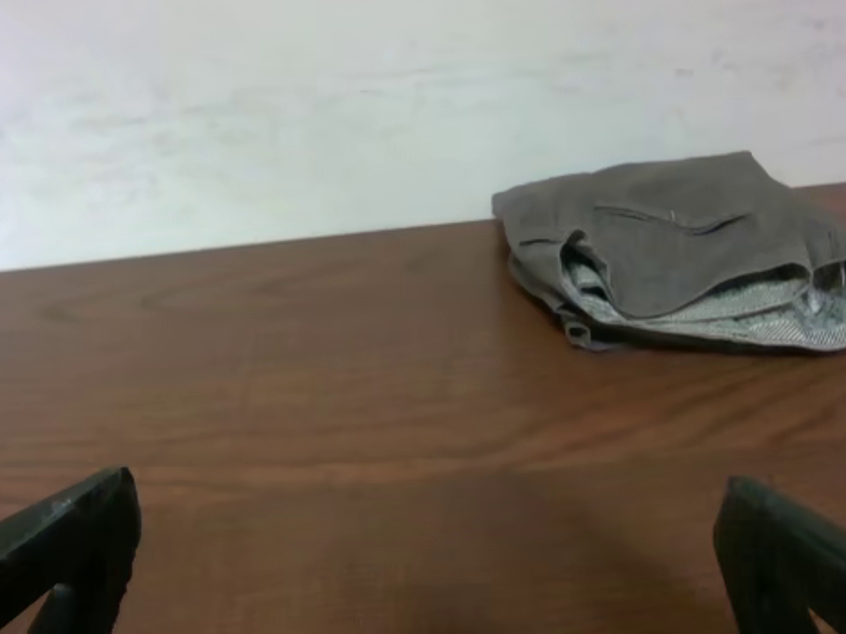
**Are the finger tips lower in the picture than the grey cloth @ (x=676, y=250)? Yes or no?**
Yes.

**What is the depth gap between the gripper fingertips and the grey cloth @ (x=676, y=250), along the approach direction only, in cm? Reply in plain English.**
Roughly 34.5 cm ahead of the tips.

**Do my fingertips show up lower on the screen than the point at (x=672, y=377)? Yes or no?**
Yes.

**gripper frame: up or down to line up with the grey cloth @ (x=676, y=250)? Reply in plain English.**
Go down.

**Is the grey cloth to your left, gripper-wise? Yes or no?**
no

